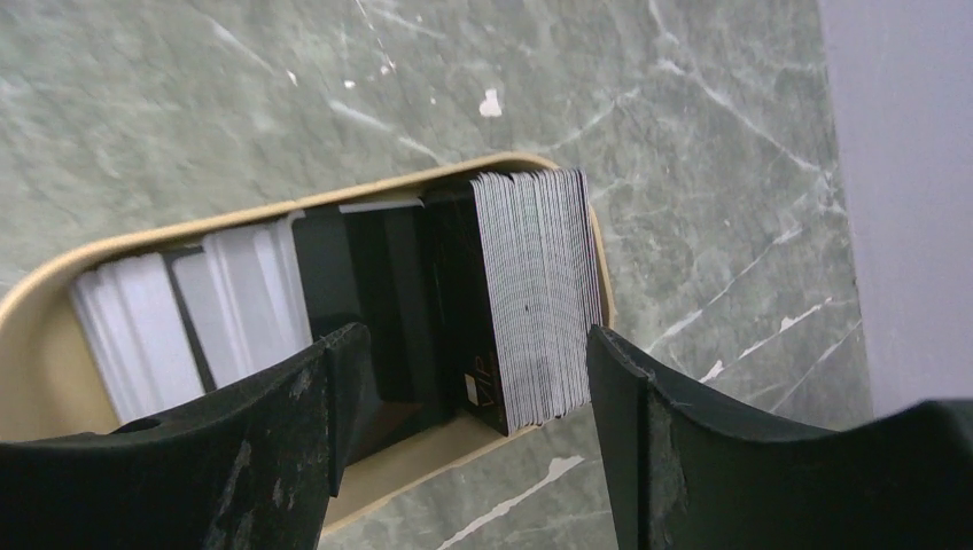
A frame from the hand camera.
- Left or right of the gripper: the tan tray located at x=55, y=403?
- For the tan tray, it's left.
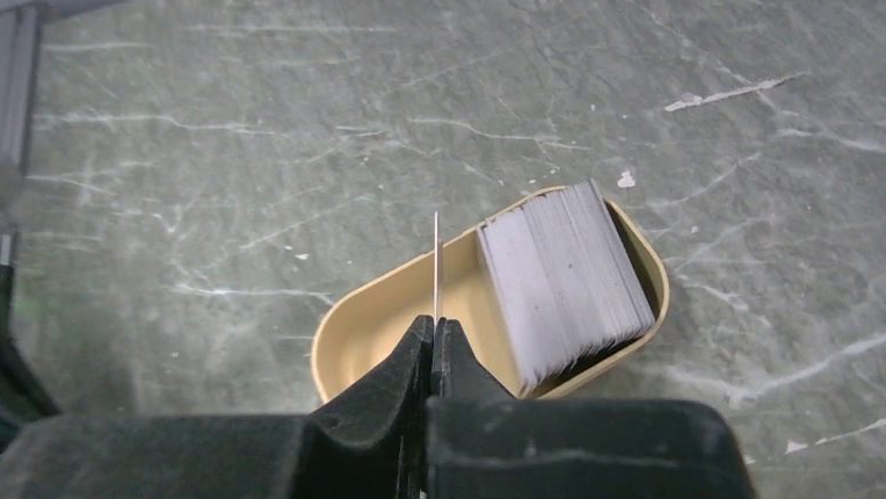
- Left or right of the gripper: the tan tray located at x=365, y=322?
- For the tan tray, it's left.
